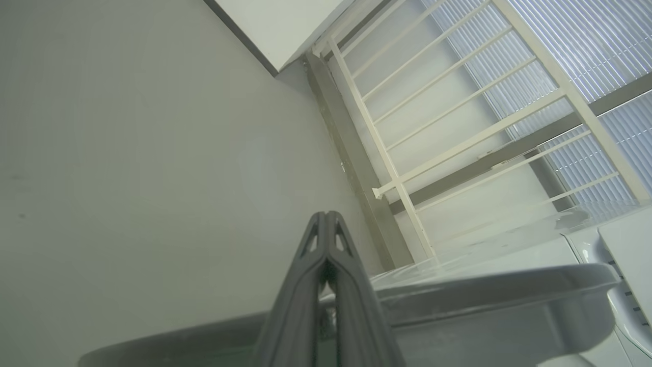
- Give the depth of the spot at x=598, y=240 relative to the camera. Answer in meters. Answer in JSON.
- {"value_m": 0.325}
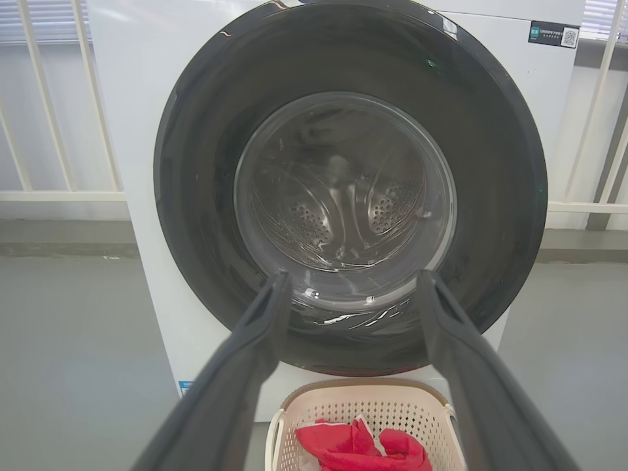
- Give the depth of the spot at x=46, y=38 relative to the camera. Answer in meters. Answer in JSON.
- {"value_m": 1.318}
